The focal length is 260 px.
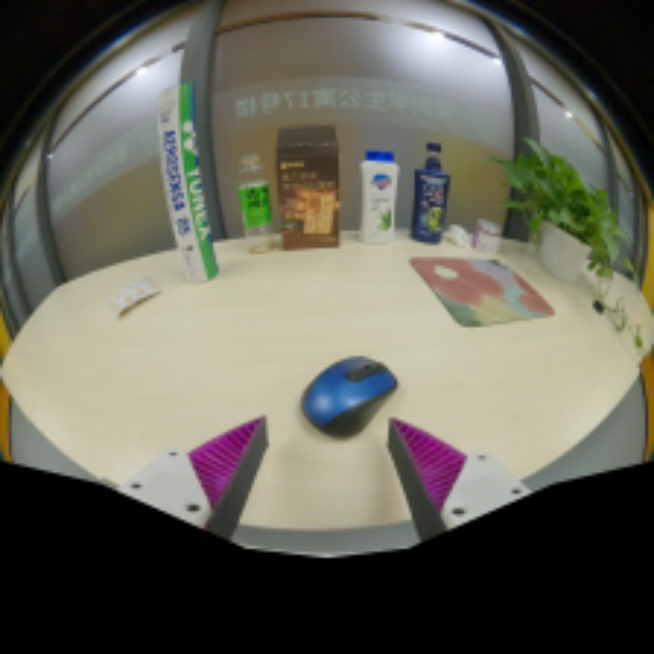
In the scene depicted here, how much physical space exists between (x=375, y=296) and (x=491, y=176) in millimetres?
655

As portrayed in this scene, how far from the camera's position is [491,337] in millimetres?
293

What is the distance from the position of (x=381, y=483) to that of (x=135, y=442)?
0.241 m

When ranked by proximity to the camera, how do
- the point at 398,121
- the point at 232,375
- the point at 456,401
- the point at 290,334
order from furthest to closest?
the point at 398,121 > the point at 290,334 > the point at 232,375 > the point at 456,401

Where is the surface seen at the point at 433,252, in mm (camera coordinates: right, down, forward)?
(227, -157, 498)

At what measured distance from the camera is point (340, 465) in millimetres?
184

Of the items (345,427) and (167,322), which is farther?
(167,322)

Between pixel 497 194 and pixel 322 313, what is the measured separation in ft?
2.457

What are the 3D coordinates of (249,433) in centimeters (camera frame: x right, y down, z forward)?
(-4.4, 6.1, 13.2)

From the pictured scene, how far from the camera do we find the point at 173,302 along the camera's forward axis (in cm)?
38.3

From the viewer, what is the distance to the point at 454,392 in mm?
233

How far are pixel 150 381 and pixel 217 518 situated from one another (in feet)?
0.845

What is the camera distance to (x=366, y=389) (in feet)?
0.672

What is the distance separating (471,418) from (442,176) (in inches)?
18.53

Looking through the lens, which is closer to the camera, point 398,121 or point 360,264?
point 360,264

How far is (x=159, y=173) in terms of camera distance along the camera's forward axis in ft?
1.785

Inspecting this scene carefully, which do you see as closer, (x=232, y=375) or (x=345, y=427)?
(x=345, y=427)

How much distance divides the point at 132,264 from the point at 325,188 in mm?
585

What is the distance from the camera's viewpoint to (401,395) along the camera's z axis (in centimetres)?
23.6

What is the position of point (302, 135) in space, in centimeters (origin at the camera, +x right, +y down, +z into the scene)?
(-4.6, -34.4, 36.5)

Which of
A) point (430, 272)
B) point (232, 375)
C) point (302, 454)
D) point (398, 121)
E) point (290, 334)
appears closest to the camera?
point (302, 454)

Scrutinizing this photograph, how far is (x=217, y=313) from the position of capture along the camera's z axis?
350mm

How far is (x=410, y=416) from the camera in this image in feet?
0.714
